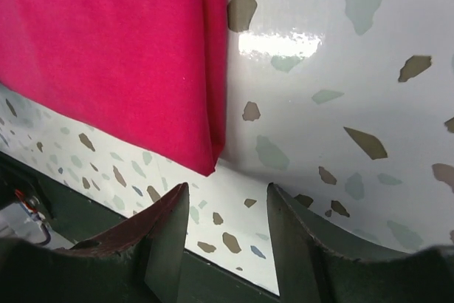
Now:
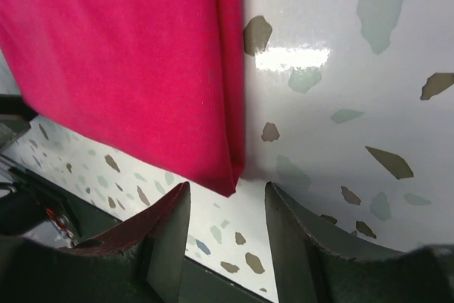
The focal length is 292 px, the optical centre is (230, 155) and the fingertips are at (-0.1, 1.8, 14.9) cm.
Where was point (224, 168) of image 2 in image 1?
[205, 147]
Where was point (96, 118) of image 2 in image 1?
[70, 93]
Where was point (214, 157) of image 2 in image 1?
[194, 135]
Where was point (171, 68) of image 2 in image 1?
[151, 41]
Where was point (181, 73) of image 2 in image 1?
[162, 47]
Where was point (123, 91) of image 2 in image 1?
[100, 64]
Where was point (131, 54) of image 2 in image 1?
[109, 24]
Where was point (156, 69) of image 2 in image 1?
[136, 42]
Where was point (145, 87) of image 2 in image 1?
[123, 60]
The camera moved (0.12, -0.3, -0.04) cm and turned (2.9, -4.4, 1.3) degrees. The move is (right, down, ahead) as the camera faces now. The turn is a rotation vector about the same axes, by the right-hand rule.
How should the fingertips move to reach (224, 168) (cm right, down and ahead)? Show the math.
Match in image 1: (205, 147)
Lens distortion: small
Without the rotation = (205, 147) rotated by (-2.9, 4.4, -1.3) degrees = (227, 162)
Disparity in y = 162 - 168 = -6 px, too small to triangulate
Depth by eye ≈ 14.4 cm
Right of the camera = (x - centre x) · depth / focal length = (224 - 230) · 14.4 / 292 = -0.3 cm
Down from the camera = (y - centre y) · depth / focal length = (168 - 155) · 14.4 / 292 = 0.6 cm
From the fingertips = (right, down, depth) - fingertips = (-0.3, 0.6, 14.4) - (-0.1, 1.8, 14.9) = (-0.2, -1.2, -0.5) cm
If I closed now, would that point be between the fingertips? maybe
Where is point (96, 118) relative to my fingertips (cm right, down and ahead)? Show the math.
Match in image 1: (70, 93)
Lens distortion: small
Without the rotation = (70, 93) rotated by (-2.9, 4.4, -1.3) degrees = (98, 114)
Disparity in y = 114 - 118 = -4 px, too small to triangulate
Depth by eye ≈ 18.4 cm
Right of the camera = (x - centre x) · depth / focal length = (96 - 230) · 18.4 / 292 = -8.4 cm
Down from the camera = (y - centre y) · depth / focal length = (118 - 155) · 18.4 / 292 = -2.3 cm
From the fingertips = (right, down, depth) - fingertips = (-8.4, -2.3, 18.4) - (-0.1, 1.8, 14.9) = (-8.3, -4.1, 3.5) cm
If I closed now, would that point be between the fingertips? no
